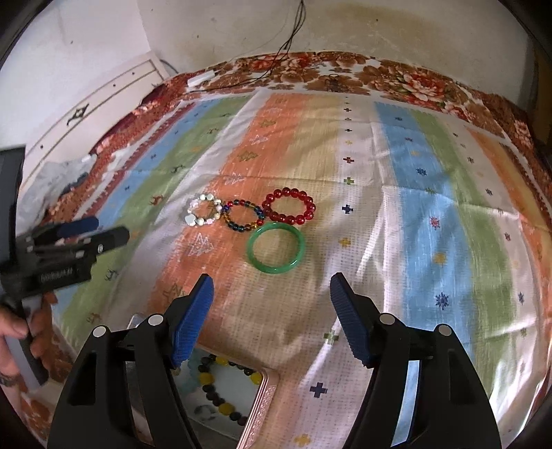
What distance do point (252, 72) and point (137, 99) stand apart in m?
0.640

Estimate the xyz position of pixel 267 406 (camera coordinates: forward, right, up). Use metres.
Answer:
(0.140, -0.007, -0.162)

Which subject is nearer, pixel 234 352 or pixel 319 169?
pixel 234 352

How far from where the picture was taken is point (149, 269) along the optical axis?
10.40 inches

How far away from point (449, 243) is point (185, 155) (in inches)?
20.87

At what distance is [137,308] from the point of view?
228mm

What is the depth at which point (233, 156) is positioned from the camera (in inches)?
15.91

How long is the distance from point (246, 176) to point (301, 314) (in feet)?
0.806

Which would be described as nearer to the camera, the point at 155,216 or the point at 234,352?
the point at 234,352

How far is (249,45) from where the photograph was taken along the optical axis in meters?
0.741

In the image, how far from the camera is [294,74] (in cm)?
67.2

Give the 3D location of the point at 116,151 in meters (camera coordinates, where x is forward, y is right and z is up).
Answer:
(0.549, -0.551, 0.259)

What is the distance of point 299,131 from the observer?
42.9 cm

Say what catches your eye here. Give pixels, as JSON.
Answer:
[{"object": "yellow-and-dark bead bracelet", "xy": [225, 387]}]

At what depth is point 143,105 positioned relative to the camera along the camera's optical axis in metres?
0.766

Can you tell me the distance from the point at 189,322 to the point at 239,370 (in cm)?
14.4

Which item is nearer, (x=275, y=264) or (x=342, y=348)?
(x=342, y=348)

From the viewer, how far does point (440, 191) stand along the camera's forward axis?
0.279 meters
